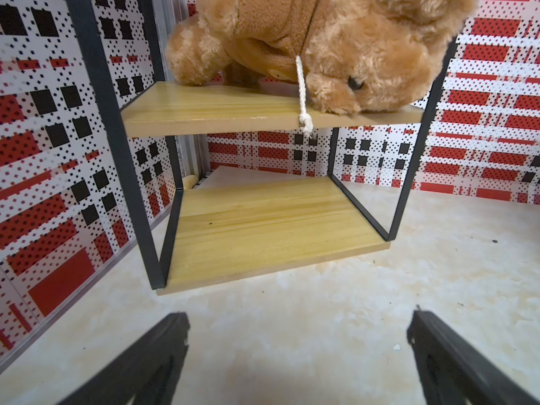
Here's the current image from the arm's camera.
Q: How much should the hand move in the plane at right angles to the fingers to point right at the teddy bear at (369, 30), in cm?
A: Right: 5.2 cm; up: 10.4 cm
Q: What's the along-axis gap between the gripper tips and the teddy bear at (369, 30), in cm?
A: 14.1 cm
